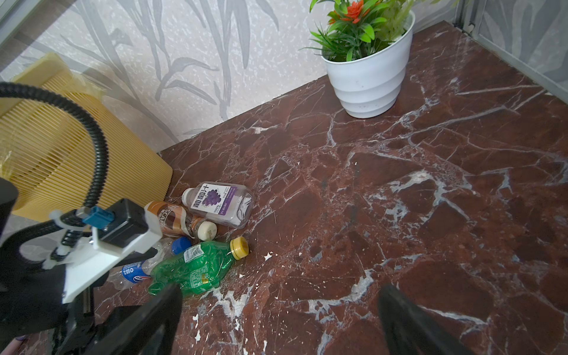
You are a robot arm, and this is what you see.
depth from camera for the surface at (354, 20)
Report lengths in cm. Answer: It's about 25.9 cm away.
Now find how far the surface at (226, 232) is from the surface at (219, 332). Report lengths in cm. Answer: Looks like 13.9 cm.
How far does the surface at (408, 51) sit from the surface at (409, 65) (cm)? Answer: My estimate is 13.1 cm.
